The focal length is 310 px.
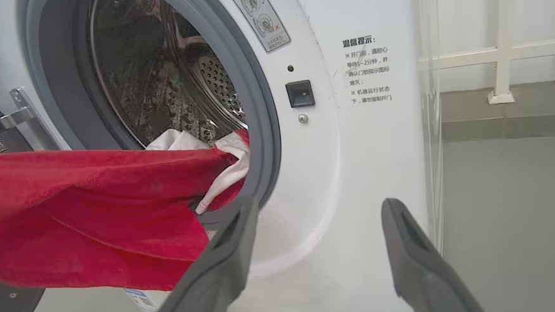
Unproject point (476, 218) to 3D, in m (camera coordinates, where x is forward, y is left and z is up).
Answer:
(0.605, -0.413, -0.132)

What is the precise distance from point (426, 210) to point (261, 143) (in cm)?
15.4

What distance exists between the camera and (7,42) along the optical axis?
367 millimetres

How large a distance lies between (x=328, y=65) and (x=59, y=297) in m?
0.954

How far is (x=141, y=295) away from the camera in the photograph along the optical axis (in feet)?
1.991

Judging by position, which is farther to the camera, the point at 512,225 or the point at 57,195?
the point at 512,225

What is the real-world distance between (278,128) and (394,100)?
111 mm

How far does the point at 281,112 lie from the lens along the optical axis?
268 millimetres

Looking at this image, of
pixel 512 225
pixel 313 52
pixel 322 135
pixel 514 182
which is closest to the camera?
pixel 313 52

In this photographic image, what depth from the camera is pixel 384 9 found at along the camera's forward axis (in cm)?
17.6

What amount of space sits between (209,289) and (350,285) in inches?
11.57

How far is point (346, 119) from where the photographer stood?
0.224 meters

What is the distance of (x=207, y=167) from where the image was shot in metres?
0.402

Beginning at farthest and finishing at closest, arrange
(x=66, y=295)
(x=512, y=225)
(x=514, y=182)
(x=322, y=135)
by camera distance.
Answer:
1. (x=66, y=295)
2. (x=514, y=182)
3. (x=512, y=225)
4. (x=322, y=135)

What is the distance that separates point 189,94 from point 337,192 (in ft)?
1.624

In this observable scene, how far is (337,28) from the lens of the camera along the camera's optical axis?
19.3cm

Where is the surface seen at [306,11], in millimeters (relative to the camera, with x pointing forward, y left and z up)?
(196, -18, 92)

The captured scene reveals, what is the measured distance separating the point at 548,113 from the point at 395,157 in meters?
0.784

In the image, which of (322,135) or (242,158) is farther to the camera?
(242,158)

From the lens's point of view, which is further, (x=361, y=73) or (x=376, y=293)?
(x=376, y=293)

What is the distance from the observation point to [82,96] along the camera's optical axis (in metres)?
0.422

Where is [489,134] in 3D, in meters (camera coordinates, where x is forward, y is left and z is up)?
(0.789, -0.576, 0.059)

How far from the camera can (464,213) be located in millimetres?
631
